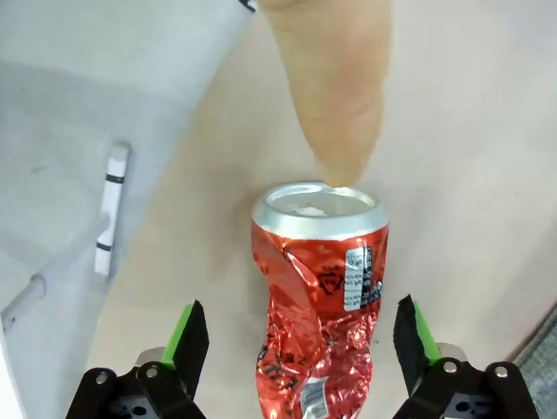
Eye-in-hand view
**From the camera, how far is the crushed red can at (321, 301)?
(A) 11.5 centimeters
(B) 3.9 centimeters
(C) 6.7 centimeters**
(A) 11.5 centimeters

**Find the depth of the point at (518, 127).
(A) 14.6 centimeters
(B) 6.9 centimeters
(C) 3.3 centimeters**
(A) 14.6 centimeters

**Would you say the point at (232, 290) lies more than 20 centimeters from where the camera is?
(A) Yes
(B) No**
(B) No

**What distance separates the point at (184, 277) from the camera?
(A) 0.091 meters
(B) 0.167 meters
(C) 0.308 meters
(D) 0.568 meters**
(B) 0.167 meters

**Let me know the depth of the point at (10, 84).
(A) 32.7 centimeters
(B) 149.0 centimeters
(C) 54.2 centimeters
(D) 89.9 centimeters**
(D) 89.9 centimeters

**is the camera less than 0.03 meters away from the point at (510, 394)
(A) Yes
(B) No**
(B) No

